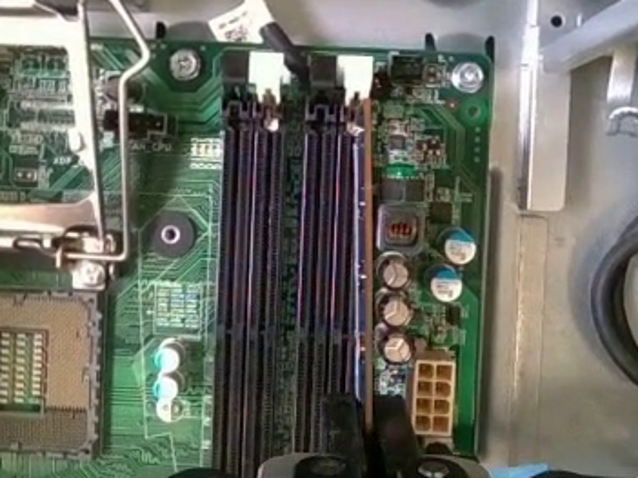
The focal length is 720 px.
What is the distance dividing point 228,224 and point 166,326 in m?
0.03

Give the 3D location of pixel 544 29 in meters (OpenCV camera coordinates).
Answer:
(0.059, -0.055, 0.186)

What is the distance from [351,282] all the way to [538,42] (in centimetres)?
8.0

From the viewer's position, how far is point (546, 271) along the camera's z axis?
200 mm

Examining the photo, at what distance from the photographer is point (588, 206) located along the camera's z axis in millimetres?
199

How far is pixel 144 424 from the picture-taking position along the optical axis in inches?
7.43

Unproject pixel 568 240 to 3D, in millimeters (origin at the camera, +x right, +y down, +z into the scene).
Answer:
(69, 0, 199)

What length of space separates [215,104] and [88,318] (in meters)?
0.06

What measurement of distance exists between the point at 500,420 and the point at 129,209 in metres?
0.12

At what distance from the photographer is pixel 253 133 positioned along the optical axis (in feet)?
0.58

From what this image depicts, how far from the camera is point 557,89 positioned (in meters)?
0.19

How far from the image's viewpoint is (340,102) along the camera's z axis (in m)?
0.17

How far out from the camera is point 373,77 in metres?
0.17

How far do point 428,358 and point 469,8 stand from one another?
3.68 inches

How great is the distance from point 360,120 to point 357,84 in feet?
0.04

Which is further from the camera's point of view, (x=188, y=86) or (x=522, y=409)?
(x=522, y=409)

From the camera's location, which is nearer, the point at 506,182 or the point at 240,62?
the point at 240,62

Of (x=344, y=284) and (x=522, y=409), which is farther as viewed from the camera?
(x=522, y=409)

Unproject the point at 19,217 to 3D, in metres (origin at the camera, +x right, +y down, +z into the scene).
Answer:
(-0.075, -0.006, 0.179)

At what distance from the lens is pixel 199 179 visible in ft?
0.60

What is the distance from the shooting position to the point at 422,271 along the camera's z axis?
0.593ft
